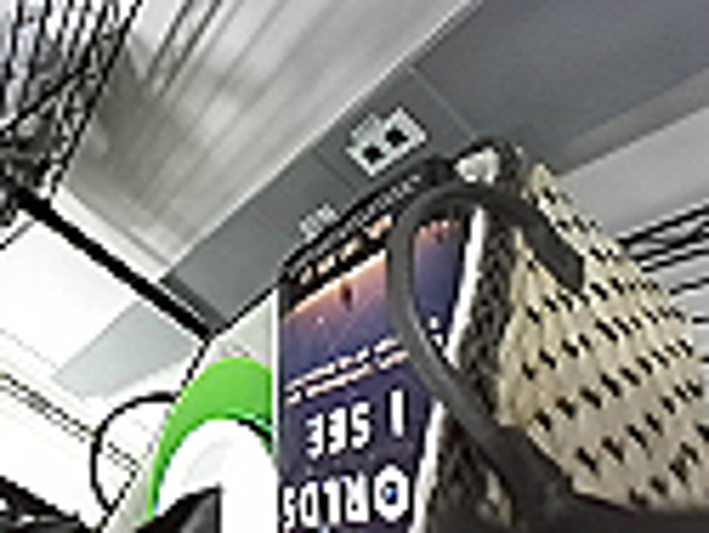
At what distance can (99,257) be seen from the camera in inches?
28.69

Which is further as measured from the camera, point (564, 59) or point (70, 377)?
point (70, 377)

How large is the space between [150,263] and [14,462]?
242.8cm

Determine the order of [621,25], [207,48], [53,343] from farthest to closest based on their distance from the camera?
[53,343] → [207,48] → [621,25]

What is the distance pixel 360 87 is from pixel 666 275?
1.120 ft

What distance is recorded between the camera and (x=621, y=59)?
1.125 feet

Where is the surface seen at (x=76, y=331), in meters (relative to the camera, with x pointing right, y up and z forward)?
(-0.685, -0.161, 1.157)

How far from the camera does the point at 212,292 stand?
743 millimetres

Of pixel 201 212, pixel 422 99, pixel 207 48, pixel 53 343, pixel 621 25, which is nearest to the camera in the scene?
pixel 621 25

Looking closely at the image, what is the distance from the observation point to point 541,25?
0.34 m

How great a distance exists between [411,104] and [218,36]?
0.689ft

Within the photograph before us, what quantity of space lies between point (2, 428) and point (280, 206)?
2.78 meters

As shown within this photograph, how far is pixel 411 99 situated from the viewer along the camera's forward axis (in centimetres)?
41.3

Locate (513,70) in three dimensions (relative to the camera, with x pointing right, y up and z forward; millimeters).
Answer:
(113, 141, 370)

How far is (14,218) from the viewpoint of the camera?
2.233 feet

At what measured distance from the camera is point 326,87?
47.1cm

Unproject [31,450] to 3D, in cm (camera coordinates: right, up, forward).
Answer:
(-175.6, -100.5, 251.1)

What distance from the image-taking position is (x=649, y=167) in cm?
43.3

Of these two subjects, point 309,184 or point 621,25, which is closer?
point 621,25

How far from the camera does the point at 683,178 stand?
0.43 meters

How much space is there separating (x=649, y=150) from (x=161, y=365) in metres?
0.98

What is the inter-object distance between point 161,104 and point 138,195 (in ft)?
0.60

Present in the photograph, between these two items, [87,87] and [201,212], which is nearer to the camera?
[87,87]
